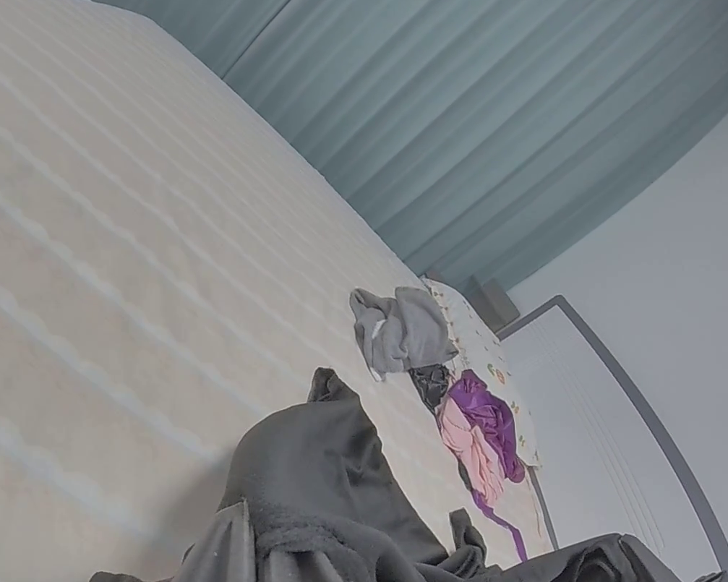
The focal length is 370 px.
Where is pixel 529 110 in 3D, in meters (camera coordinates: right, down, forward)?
(0.759, -0.785, 1.593)

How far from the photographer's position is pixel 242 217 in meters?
0.564

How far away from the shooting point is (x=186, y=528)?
199 mm

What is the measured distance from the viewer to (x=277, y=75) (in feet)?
4.799

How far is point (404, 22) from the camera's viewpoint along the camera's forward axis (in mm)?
1403

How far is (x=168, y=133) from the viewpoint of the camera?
544mm

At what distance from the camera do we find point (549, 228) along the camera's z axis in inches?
74.07

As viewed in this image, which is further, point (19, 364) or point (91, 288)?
point (91, 288)

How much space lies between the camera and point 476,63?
149.2 cm

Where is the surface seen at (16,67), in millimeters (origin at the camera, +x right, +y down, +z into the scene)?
(-420, -311, 309)

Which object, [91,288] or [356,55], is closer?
[91,288]

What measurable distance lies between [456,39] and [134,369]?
5.675 feet

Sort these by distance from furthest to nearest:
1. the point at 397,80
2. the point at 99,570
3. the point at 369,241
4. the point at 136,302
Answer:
the point at 397,80 > the point at 369,241 > the point at 136,302 > the point at 99,570

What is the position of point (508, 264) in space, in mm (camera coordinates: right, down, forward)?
(753, -138, 1973)

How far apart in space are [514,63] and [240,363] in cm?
173.4

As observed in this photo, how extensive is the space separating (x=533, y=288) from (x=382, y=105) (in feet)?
3.667

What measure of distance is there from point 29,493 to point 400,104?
1.728m

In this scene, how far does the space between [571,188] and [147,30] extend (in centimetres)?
189.0

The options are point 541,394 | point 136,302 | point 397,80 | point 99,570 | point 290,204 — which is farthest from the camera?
point 397,80

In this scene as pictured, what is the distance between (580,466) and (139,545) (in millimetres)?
1277

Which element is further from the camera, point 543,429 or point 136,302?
point 543,429

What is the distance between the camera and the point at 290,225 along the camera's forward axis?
0.725 meters

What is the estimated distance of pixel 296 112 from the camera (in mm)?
1546
